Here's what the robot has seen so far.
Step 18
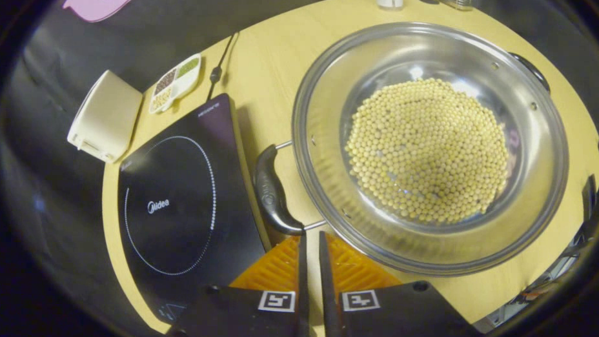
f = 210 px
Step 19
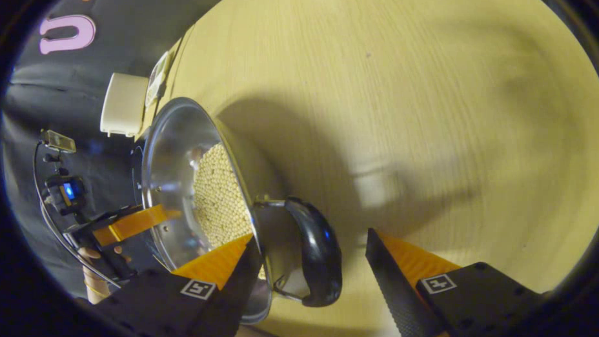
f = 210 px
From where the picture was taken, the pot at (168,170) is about 0.280 m away.
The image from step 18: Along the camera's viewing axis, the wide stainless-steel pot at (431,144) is 0.187 m out.
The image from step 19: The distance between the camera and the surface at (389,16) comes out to 0.124 m.
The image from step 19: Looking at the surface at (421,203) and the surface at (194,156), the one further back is the surface at (194,156).
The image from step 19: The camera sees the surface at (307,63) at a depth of 0.176 m.
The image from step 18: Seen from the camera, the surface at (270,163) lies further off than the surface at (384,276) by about 0.086 m.
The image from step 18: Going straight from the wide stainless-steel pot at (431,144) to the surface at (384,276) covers 0.168 m.
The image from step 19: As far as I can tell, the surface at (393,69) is 0.132 m from the camera.
